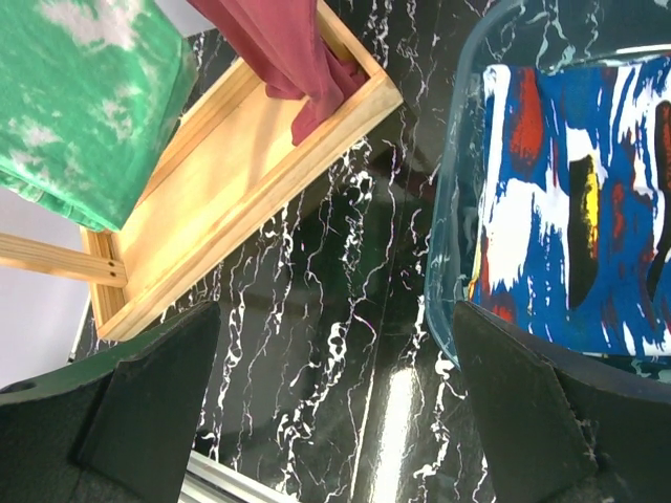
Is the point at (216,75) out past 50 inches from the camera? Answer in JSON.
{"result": false}

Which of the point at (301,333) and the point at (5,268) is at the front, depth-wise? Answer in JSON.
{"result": "point at (301,333)"}

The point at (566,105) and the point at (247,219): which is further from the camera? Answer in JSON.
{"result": "point at (247,219)"}

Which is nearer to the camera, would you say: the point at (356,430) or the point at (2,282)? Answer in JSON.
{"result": "point at (356,430)"}

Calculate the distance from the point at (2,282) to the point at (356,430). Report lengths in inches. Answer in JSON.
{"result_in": 26.7}

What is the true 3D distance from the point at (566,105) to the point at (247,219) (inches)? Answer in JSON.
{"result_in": 15.5}

